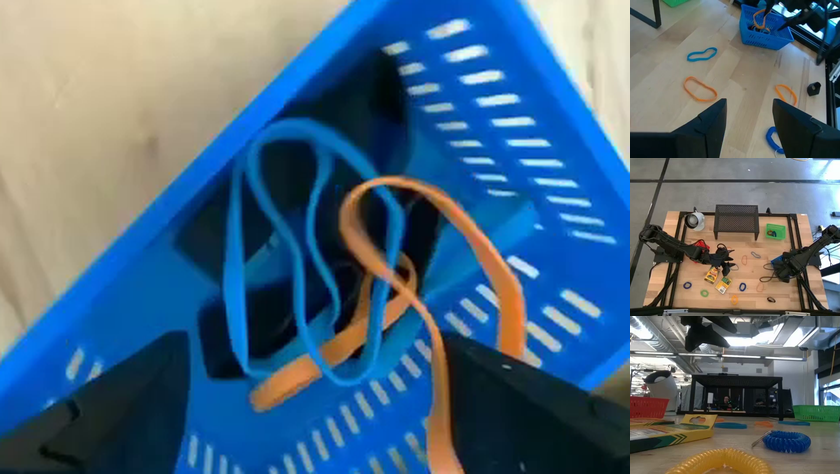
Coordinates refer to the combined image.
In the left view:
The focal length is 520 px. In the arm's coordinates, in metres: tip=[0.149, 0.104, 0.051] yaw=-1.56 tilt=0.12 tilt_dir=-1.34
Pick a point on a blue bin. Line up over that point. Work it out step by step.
Blue bin: pixel (592, 254)
Spot straight below the gripper: (291, 289)
Gap right in the image ≈ 0.086 m
Gap up in the image ≈ 0.008 m
Image right, in the arm's axes = (cos(yaw), sin(yaw)) = (cos(-1.56), sin(-1.56)) = (0.011, -1.000)
Image up, in the arm's axes = (-sin(yaw), cos(yaw)) = (1.000, 0.011)
Move = gap right × image right + gap up × image up = 0.086 × (0.011, -1.000) + 0.008 × (1.000, 0.011) = (0.009, -0.086) m
Target = tip + move = (0.149, 0.104) + (0.009, -0.086) = (0.158, 0.018) m
Distance to move = √(0.009² + (-0.086)²) = 0.086 m
Already lined up (within 0.02 m)? 0.086 ≥ 0.02, so no
